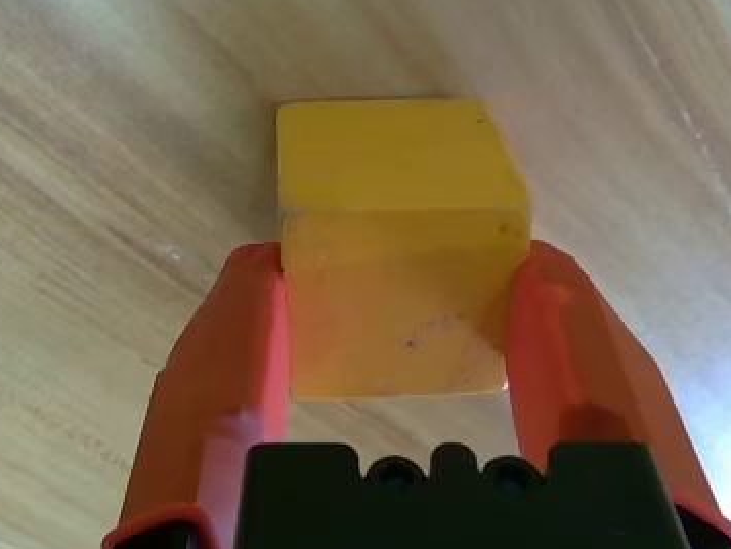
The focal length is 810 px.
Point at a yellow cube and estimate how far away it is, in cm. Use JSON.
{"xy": [394, 257], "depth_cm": 12.7}
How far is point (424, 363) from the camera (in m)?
0.140
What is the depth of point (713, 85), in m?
0.163
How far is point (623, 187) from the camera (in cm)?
17.4
